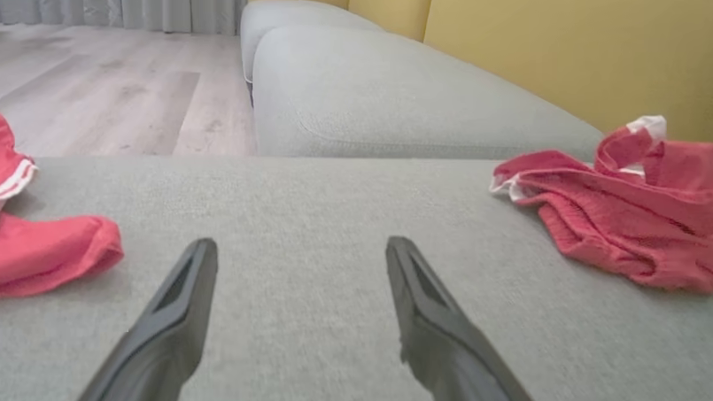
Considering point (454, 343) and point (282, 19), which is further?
point (282, 19)

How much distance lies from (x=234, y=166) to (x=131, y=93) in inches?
66.04

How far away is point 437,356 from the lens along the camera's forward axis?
0.08 meters

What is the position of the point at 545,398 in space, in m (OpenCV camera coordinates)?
(0.084, 0.090, 0.201)

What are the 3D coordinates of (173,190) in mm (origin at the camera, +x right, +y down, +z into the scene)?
(-143, -8, 323)

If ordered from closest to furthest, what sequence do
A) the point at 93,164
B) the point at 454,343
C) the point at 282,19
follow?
the point at 454,343, the point at 93,164, the point at 282,19

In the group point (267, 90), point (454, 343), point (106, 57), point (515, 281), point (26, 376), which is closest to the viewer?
point (454, 343)

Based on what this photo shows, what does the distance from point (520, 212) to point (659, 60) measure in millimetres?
598

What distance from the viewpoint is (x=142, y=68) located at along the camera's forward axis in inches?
85.69

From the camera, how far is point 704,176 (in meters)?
0.30

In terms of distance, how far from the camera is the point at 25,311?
0.19 metres

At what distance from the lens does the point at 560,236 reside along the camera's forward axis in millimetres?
310

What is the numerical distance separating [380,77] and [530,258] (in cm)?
60.6

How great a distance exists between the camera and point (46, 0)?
3.02 m

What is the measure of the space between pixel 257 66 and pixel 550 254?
4.070ft

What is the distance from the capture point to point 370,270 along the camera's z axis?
26.0cm

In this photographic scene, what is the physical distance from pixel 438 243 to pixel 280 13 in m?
1.85

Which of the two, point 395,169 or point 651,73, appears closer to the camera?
point 395,169

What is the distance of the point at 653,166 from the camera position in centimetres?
31.1

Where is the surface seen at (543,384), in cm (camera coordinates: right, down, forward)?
(8.6, 8.6, 20.8)

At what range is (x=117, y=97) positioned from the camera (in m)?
1.70

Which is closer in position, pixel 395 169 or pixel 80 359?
pixel 80 359

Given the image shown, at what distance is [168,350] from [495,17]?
1.33m
